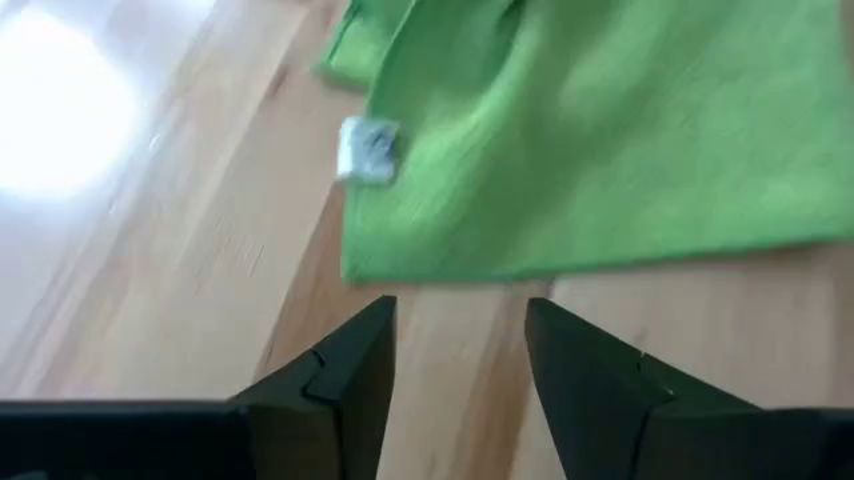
(1) Tell me the width of the small white tag at pixel (x=367, y=148) in the real world. Give it in cm.
Solution: 2.2 cm
(2) how far away is the small white tag at pixel (x=367, y=148) from the camera in this shot
Give it in cm.
Solution: 15.8 cm
